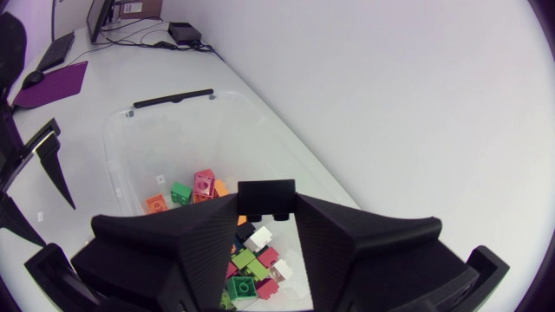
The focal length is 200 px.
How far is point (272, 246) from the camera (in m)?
0.273
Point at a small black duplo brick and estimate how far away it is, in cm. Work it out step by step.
Location: (266, 192)
Endpoints: (266, 180), (268, 214)
Size in the image = √((268 - 266)² + (214 - 180)²) = 34 px
True size ≈ 1.8 cm
Distance = focal length · true size / size in the image = 200 · 1.8 / 34 = 10.6 cm
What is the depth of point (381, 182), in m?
0.409
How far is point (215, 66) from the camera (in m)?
0.697
